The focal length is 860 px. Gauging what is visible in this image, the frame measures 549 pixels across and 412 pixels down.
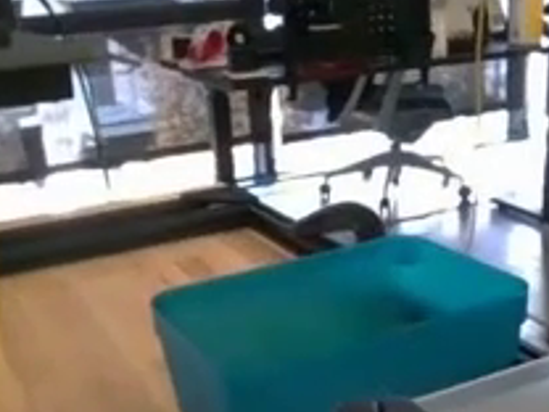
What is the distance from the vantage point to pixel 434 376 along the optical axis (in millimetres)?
438

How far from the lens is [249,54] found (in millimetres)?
2601

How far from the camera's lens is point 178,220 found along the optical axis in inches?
31.93

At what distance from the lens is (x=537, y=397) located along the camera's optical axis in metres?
0.37

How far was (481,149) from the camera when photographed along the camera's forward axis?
4227 mm

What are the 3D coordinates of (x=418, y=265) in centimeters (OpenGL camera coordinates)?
(9.4, -3.9, -55.2)

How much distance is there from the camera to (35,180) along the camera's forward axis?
385.8 centimetres

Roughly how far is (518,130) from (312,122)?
3.583 ft

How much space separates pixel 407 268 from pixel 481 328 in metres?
0.12

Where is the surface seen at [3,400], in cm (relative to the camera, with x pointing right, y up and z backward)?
(-16.4, -11.8, -51.4)

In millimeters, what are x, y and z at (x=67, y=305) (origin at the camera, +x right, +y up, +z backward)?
(-160, -78, -667)

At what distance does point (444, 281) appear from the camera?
529mm

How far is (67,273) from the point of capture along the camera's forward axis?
0.73 meters

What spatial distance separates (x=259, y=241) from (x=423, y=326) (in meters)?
0.38

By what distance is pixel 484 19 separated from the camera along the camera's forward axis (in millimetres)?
2985
